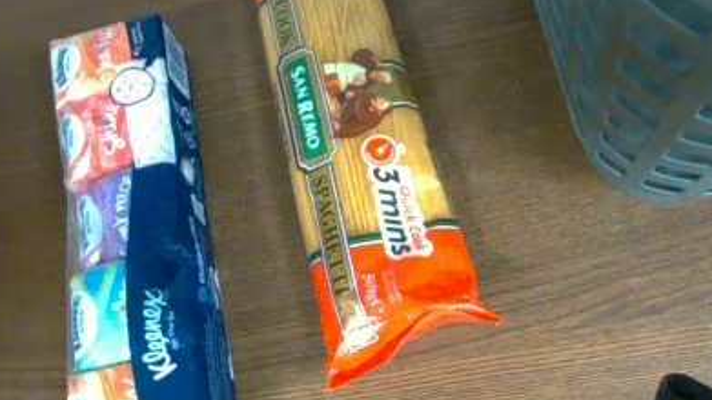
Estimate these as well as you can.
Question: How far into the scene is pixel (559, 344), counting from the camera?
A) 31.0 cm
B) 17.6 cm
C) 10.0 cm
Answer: A)

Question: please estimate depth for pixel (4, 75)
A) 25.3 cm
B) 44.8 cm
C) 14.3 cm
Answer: B)

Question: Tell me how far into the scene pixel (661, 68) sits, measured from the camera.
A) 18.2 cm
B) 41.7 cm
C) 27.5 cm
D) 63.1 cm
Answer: A)

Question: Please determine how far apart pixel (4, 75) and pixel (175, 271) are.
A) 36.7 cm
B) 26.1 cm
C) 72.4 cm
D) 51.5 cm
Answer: B)

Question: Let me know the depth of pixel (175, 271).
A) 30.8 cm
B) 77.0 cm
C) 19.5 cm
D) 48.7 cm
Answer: A)

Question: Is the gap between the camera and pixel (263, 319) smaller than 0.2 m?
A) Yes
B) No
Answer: B)

